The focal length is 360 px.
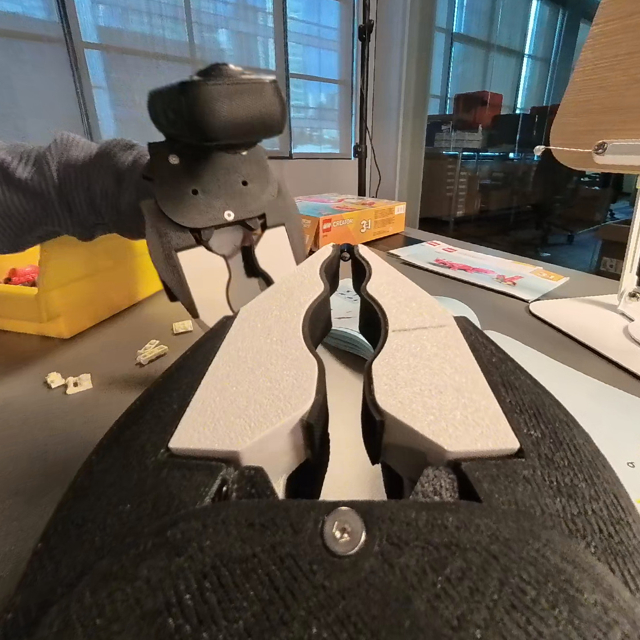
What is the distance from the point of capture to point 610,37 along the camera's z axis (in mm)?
299

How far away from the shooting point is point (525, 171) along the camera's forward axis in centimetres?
390.3

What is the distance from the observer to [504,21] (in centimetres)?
396.4

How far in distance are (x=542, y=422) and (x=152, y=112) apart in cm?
23.1

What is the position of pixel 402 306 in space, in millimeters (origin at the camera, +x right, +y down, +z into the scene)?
(23, -4, 98)

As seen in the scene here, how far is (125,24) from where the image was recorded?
236.1 centimetres

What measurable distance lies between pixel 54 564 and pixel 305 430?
40 millimetres

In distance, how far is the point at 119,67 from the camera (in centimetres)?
244.0

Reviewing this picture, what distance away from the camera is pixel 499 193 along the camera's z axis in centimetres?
398.2

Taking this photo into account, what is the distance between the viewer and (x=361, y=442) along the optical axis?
0.723ft

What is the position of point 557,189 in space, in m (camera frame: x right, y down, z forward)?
(2.305, -1.272, 3.181)

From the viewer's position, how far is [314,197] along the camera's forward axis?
716 mm

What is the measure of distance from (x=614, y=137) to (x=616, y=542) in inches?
15.45

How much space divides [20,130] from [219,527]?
3.204 metres

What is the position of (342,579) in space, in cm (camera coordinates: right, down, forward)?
(0.3, 3.2, 5.0)

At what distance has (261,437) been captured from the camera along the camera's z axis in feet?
0.231
